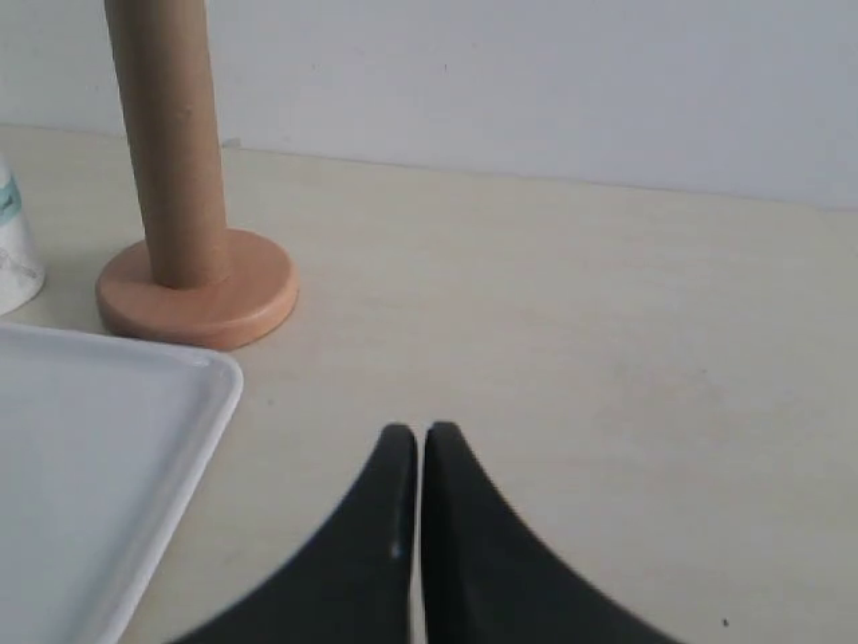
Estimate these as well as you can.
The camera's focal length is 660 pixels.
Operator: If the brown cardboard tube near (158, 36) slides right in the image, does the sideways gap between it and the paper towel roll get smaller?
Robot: no
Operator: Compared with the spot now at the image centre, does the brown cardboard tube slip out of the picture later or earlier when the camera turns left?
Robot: later
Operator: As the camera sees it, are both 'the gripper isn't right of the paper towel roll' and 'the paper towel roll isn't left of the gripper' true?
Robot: no
